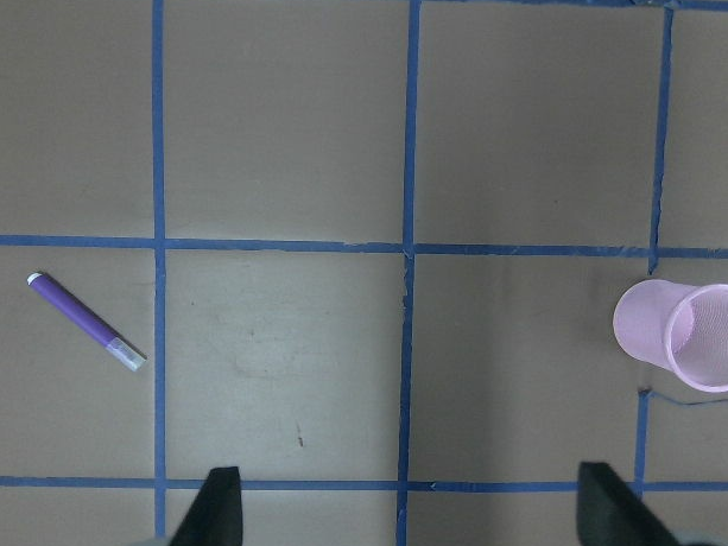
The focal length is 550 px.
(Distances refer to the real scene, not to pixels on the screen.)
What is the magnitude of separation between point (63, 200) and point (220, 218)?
0.491 feet

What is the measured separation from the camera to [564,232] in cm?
54.1

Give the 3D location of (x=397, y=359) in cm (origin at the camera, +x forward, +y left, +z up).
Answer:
(54.5, -3.3, -8.5)

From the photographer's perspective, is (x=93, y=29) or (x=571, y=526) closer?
(x=93, y=29)

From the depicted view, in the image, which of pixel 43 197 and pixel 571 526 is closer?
pixel 43 197

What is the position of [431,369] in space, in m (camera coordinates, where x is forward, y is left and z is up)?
(0.546, -0.067, -0.096)

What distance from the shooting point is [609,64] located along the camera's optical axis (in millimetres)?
533

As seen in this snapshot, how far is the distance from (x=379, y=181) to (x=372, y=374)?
19.0 centimetres

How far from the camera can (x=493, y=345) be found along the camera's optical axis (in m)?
0.547

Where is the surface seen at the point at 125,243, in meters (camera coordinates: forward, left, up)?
(0.530, 0.230, 0.028)

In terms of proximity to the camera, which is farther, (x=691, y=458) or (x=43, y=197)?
(x=691, y=458)

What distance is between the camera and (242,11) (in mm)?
519

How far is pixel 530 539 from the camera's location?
561mm

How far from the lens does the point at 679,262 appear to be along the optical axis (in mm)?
547

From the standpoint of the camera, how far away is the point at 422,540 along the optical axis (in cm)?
55.8

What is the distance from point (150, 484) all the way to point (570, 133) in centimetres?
53.9

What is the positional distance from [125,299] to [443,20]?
0.406 m

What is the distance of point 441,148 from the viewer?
1.748 feet

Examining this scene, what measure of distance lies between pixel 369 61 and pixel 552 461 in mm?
435

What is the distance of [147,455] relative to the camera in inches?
21.40

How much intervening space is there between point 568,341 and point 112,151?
48.0cm
